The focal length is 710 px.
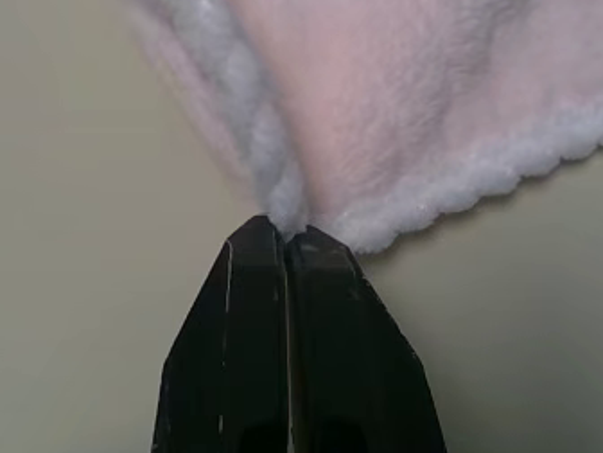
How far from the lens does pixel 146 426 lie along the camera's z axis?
0.141m

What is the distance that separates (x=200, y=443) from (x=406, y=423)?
23mm

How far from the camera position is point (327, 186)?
0.136 meters

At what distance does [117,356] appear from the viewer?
0.463ft

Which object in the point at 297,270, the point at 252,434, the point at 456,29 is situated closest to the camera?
the point at 252,434

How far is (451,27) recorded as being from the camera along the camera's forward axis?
139 mm

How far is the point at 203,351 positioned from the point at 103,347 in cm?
5.7

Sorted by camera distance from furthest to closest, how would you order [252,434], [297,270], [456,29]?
[456,29] > [297,270] > [252,434]

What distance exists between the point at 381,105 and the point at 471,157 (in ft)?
0.068

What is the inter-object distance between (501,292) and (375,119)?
4.5 cm

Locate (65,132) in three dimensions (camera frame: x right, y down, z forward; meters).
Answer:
(-0.050, -0.020, 0.144)

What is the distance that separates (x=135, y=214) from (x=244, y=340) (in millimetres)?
60

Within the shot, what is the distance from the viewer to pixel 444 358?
0.149 metres

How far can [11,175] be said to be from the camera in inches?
5.58

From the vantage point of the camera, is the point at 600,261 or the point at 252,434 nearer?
the point at 252,434

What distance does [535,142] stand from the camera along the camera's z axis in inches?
5.69

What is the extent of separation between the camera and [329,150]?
13.6 centimetres

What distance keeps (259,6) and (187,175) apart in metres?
0.037

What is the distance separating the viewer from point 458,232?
0.149 meters

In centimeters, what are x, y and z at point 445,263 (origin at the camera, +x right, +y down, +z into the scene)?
(2.9, 0.7, 14.9)

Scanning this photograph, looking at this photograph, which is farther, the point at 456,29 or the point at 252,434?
the point at 456,29

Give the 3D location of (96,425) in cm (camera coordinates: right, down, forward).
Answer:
(-4.1, 4.0, 14.0)

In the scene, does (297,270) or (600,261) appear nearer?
(297,270)
